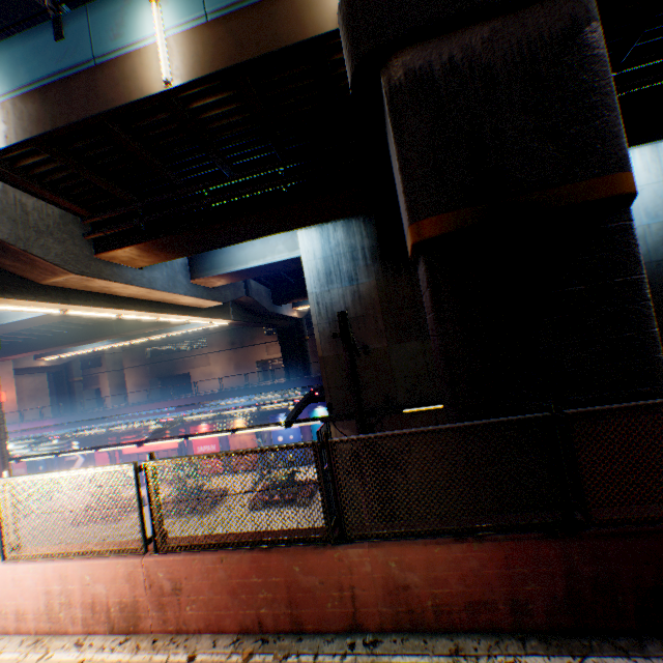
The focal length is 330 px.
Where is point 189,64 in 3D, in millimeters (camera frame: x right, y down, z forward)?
(-3004, -5627, 6992)

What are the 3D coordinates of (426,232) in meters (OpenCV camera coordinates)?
(1.52, -1.59, 5.32)

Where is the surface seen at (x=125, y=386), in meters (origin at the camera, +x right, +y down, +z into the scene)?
(-36.27, 9.78, 58.47)

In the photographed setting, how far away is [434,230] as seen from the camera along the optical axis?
5.27 metres

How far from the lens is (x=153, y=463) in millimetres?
4320

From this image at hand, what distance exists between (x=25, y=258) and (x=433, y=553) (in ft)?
40.7

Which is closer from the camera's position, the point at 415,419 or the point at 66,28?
the point at 66,28

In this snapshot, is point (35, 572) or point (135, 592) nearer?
point (135, 592)

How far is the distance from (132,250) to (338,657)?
487 inches

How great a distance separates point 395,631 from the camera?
12.2 ft

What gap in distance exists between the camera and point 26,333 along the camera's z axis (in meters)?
29.8

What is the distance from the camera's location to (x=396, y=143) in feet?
18.2

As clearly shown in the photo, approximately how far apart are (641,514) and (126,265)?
1538 centimetres

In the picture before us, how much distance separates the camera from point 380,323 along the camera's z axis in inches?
586

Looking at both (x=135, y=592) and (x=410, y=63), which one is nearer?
(x=135, y=592)

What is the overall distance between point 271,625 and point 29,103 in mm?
11602

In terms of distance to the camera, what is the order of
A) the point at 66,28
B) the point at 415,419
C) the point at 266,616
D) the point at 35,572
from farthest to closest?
the point at 415,419
the point at 66,28
the point at 35,572
the point at 266,616

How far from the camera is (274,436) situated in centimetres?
2817

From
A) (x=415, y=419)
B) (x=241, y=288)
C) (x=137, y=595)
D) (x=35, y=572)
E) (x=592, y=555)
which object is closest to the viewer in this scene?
(x=592, y=555)

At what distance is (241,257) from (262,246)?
1191 millimetres

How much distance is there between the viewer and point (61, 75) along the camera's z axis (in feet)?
25.0

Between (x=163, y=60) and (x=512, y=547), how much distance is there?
10239 mm

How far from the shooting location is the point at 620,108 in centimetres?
846
